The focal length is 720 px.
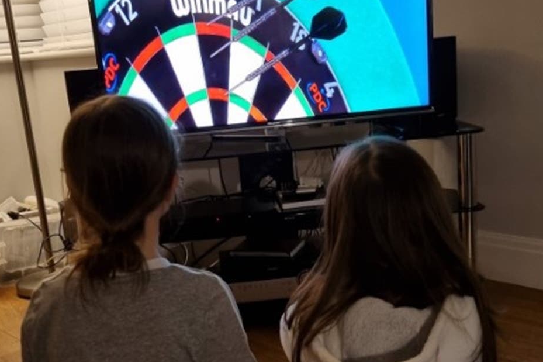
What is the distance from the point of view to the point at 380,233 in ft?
3.56

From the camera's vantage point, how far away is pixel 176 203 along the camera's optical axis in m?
2.50

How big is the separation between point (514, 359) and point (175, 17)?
4.71 ft

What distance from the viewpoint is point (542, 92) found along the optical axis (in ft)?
7.97

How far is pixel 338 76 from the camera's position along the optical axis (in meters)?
2.33

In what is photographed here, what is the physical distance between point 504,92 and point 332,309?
67.9 inches

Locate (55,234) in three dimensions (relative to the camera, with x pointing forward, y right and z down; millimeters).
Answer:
(3110, -930, 229)

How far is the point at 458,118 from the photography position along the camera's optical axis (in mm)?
2709

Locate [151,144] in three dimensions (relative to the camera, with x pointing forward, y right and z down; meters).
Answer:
(0.96, -0.16, -0.05)

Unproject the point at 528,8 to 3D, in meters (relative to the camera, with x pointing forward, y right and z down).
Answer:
(2.42, 0.85, -0.57)

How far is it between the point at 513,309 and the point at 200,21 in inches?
54.0

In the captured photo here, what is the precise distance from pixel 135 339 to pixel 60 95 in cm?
256

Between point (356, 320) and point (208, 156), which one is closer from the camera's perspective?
point (356, 320)

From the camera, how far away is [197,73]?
7.60ft

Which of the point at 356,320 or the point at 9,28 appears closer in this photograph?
the point at 356,320

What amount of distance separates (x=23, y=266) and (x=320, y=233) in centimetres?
132

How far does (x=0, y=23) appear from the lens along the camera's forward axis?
326 cm

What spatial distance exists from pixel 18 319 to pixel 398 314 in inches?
79.4

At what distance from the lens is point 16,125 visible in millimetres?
3381

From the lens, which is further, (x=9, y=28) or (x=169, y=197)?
(x=9, y=28)

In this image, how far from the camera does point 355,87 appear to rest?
234 cm
